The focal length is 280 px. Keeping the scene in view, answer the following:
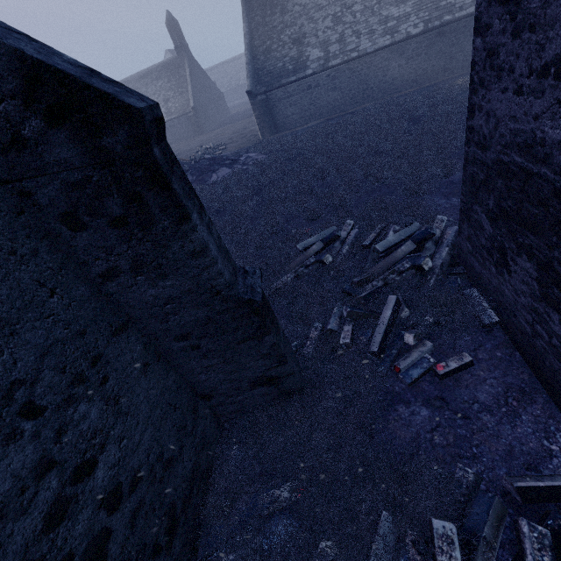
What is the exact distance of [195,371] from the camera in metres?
3.38

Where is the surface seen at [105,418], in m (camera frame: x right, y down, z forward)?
(-1.48, 1.17, 2.37)

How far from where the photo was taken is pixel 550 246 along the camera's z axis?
279 cm

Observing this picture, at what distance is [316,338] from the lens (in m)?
4.75

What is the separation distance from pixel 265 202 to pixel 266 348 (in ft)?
29.1

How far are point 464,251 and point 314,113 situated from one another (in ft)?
64.6

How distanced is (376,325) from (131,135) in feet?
13.7

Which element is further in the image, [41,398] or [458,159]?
[458,159]

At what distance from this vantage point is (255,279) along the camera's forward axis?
3.19 metres

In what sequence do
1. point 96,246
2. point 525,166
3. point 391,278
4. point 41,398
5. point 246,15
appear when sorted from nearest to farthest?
point 41,398, point 96,246, point 525,166, point 391,278, point 246,15

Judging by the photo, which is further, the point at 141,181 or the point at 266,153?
the point at 266,153

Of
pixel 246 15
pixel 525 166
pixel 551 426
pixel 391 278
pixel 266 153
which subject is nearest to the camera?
pixel 525 166

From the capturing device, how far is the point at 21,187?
1.96 metres

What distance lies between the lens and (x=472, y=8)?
16.4m

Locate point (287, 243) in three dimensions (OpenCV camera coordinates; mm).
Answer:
(174, -988, 7438)

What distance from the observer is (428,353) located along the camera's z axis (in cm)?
423

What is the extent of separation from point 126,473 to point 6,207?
2.34 m

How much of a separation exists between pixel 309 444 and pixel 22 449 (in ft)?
8.98

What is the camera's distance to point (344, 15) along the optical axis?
61.7 ft

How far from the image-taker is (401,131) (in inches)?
487

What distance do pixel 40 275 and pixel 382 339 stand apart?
13.6ft

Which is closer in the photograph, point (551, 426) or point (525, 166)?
point (525, 166)

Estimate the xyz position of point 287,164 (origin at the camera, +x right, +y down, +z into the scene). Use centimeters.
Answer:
(37, -571, 1379)
